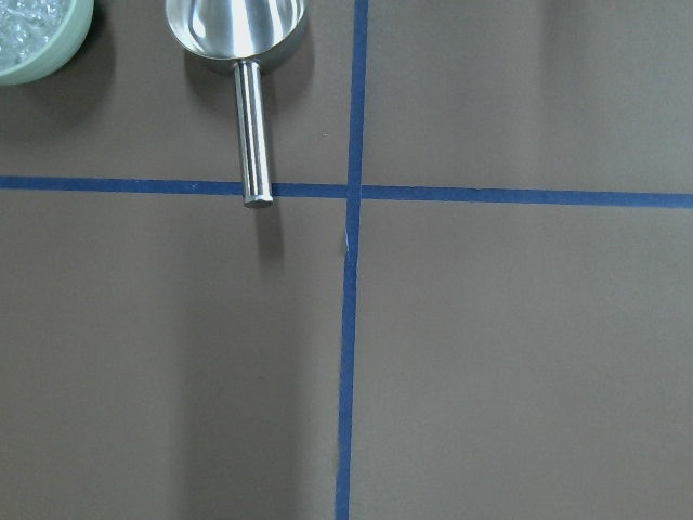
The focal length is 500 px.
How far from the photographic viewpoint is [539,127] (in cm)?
36.3

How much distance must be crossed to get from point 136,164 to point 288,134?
11.5 centimetres

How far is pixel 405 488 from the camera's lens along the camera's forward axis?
0.36m

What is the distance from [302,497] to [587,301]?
248 millimetres

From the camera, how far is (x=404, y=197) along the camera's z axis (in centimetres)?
36.5

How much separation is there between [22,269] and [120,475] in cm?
16.9

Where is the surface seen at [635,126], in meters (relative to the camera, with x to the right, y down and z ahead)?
(0.207, -0.095, 0.360)

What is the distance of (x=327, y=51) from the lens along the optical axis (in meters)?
0.37

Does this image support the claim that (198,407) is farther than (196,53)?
Yes

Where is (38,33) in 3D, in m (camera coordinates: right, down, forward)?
(-0.213, -0.155, 0.343)

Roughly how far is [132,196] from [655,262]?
383 millimetres

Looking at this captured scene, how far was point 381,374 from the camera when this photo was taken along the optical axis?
1.185 ft

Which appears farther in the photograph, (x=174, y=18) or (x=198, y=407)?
(x=198, y=407)

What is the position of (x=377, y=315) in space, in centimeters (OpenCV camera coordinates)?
(2.1, 4.2, 36.3)

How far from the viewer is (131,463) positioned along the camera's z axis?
36.6 cm

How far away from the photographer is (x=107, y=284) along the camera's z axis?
14.59 inches

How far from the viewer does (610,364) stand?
14.00 inches

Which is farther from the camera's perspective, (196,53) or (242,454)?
(242,454)

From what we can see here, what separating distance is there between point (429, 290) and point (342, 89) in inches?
6.33

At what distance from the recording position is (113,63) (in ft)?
1.23

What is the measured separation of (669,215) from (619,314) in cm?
8.0
